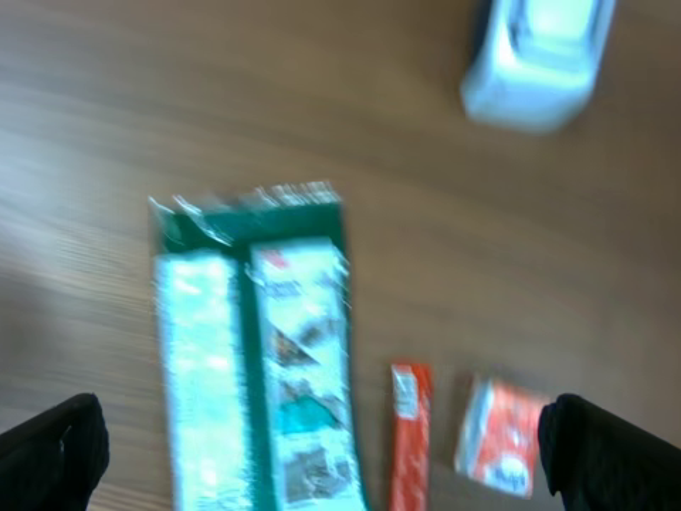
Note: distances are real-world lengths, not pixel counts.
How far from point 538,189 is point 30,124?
41.2 cm

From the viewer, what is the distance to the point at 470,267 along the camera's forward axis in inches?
15.18

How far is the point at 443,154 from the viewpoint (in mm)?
394

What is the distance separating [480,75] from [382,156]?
9.8cm

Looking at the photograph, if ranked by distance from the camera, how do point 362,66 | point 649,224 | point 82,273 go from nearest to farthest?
point 82,273
point 362,66
point 649,224

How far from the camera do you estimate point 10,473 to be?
6.6cm

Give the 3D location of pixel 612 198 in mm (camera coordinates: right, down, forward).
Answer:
(246, -52, 421)

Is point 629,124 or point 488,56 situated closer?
point 488,56

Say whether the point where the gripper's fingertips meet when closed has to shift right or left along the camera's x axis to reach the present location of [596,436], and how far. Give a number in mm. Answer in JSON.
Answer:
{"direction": "right", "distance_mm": 48}

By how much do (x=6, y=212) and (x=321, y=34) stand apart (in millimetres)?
279

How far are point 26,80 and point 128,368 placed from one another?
22.8 centimetres

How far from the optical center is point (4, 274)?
0.316 metres

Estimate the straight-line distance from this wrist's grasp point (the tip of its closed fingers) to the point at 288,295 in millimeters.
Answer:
256

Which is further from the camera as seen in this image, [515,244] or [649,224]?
[649,224]

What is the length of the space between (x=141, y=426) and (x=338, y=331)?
15.6 centimetres

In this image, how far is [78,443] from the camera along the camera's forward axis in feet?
0.275

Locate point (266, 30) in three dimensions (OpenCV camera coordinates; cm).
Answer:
(-6.2, -18.5, 37.7)

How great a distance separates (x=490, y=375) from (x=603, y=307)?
0.123m

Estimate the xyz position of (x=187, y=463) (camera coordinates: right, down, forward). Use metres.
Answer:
(-0.108, 0.147, 0.322)

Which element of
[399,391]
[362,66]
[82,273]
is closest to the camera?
[82,273]

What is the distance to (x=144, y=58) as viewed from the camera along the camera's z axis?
355mm

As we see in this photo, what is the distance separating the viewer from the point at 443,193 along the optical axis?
389 millimetres

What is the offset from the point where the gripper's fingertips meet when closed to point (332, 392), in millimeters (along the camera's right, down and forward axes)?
(-3, 68, 247)

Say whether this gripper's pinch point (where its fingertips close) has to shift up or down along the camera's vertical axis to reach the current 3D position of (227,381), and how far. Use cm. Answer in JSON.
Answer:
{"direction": "down", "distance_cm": 5.7}

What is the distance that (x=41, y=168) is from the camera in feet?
1.084

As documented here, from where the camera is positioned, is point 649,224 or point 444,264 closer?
point 444,264

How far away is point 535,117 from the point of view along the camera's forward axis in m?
0.400
